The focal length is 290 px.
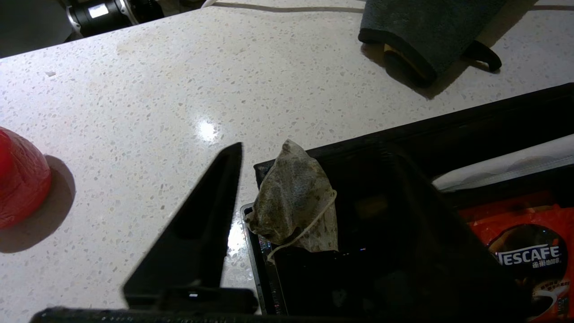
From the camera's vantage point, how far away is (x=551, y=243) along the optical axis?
0.484ft

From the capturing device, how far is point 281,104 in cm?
26.0

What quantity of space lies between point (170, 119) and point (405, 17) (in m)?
0.23

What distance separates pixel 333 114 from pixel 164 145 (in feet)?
0.49

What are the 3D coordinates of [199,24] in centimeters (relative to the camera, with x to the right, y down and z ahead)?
(-9.2, -15.0, 31.0)

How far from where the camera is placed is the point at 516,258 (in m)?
0.15

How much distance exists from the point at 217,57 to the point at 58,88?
0.528 feet

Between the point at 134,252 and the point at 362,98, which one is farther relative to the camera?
the point at 362,98

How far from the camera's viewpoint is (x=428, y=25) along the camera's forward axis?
0.792 ft

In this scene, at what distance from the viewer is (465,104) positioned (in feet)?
0.81

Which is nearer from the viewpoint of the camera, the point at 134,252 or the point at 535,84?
the point at 134,252

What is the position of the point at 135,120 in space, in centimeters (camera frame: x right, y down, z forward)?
(-13.7, -4.0, 26.3)

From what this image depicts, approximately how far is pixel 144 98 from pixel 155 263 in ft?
0.80

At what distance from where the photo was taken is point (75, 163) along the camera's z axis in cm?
24.9

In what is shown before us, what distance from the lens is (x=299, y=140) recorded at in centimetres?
24.4

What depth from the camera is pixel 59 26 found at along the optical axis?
4.273 feet

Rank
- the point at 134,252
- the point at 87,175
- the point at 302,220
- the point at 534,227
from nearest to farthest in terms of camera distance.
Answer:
the point at 302,220 → the point at 534,227 → the point at 134,252 → the point at 87,175
